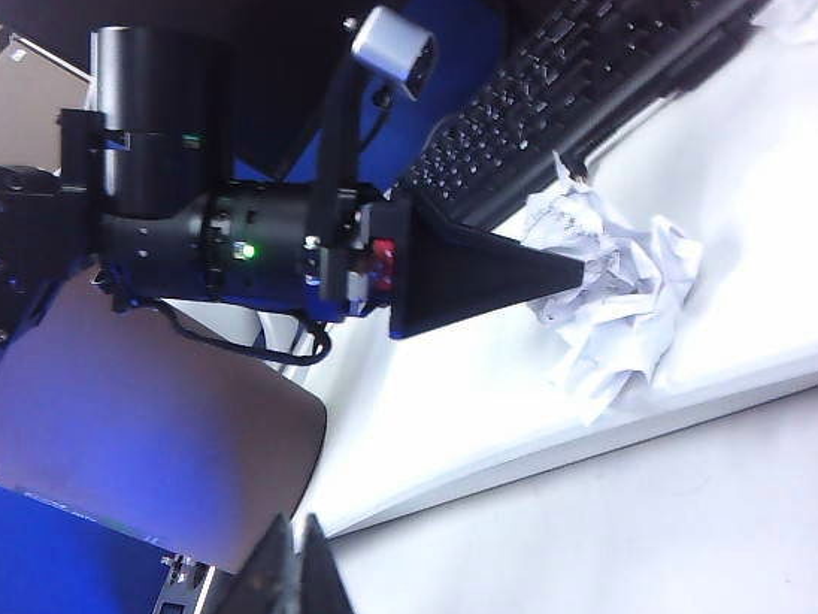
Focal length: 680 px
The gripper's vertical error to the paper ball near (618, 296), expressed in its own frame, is 7.3 cm down.
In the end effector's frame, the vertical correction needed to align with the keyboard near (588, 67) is 4.2 cm down.
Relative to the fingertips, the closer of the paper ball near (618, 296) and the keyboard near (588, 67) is the paper ball.
